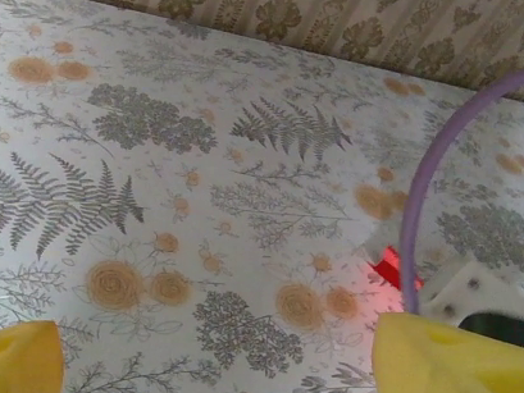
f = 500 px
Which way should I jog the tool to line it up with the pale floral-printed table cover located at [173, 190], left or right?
Left.

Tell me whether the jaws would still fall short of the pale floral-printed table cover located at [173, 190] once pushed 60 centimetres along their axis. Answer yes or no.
no

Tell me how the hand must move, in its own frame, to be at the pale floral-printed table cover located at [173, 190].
3.3 centimetres left, 14.3 centimetres down, 31.2 centimetres forward.

